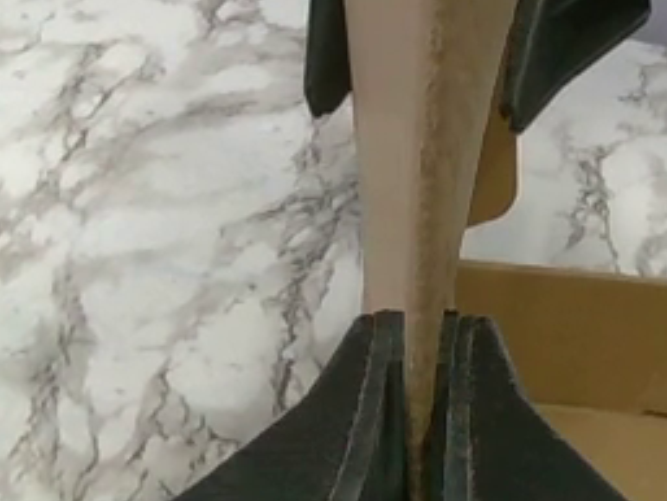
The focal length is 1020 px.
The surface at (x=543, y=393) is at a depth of 0.41 m.
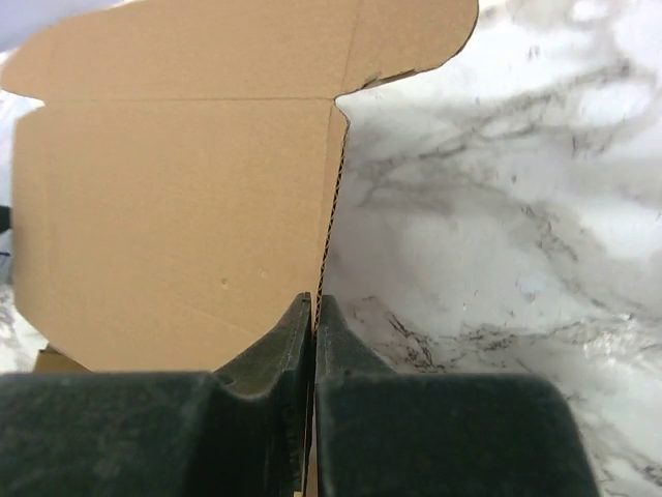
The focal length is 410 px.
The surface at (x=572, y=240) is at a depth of 0.22 m.
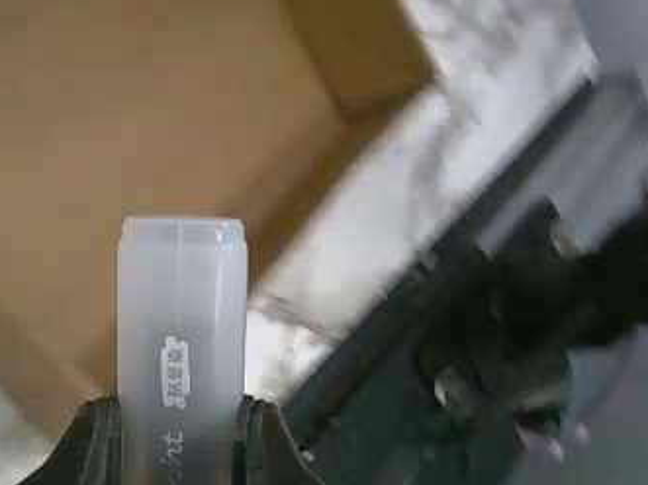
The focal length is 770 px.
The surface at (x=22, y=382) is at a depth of 0.26 m.
